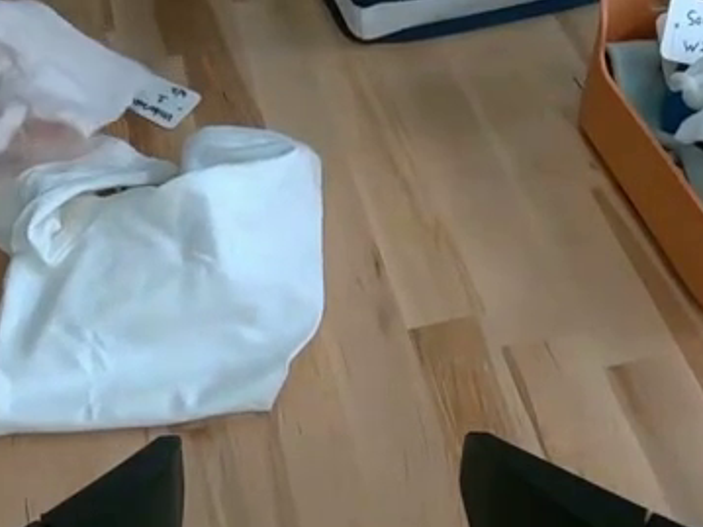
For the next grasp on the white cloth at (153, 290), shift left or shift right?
Looks like left.

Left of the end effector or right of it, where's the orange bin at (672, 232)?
Looks like right.

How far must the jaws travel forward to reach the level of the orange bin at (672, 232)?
Still 9.4 inches.

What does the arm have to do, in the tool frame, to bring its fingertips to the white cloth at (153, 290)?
Move the gripper 2.8 inches to the left, 1.2 inches down and 8.6 inches forward.

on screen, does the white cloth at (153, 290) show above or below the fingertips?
The white cloth at (153, 290) appears above the fingertips in the 2D image.

